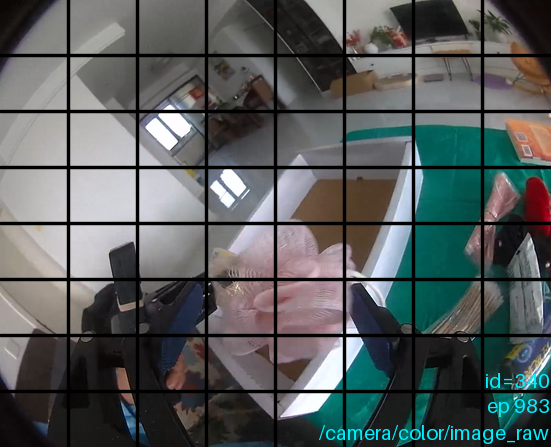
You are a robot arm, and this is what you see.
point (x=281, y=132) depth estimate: 281 cm
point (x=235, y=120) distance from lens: 406 cm
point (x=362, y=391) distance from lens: 20 cm
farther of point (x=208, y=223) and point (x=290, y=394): point (x=208, y=223)
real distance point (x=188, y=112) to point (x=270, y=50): 244 cm
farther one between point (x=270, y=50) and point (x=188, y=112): point (x=188, y=112)
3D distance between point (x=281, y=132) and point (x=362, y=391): 304 cm
